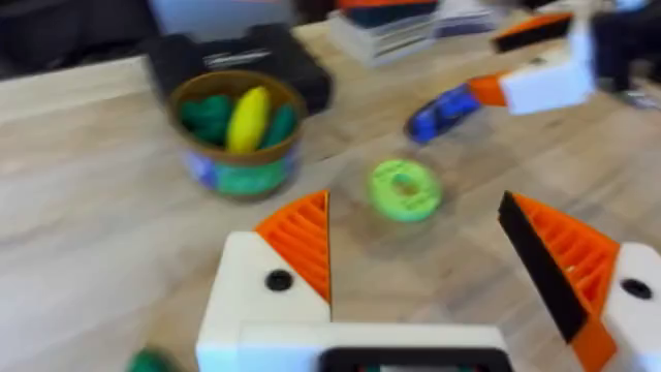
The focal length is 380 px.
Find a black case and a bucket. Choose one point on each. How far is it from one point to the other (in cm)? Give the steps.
Black case: at (270, 52), depth ≈ 54.5 cm
Bucket: at (244, 176), depth ≈ 39.2 cm
Offset across the image ≈ 18.5 cm
Depth offset = 54.5 - 39.2 = 15.3 cm
Total distance = √(offset across the image² + depth offset²) = √(18.5² + 15.3²) = 24.0 cm
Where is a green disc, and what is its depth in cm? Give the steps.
Pixel: (405, 187)
Edges: (370, 190), (441, 190)
Span in pixels = 441 - 370 = 71 px
Actual span ≈ 9.3 cm
Distance = focal length · actual span / span in pixels = 380 · 9.3 / 71 = 49.8 cm
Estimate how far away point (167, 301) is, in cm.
36.5
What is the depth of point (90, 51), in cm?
123.8
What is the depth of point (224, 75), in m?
0.433
